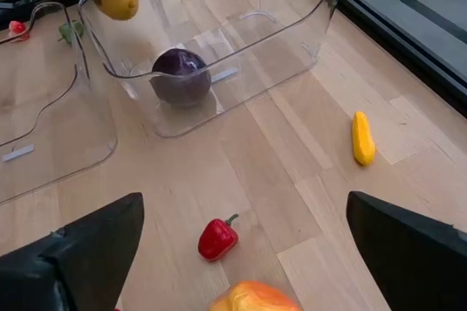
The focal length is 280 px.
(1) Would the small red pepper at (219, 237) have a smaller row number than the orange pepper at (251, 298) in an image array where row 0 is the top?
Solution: Yes.
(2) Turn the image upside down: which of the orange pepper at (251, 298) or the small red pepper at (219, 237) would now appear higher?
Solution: The orange pepper.
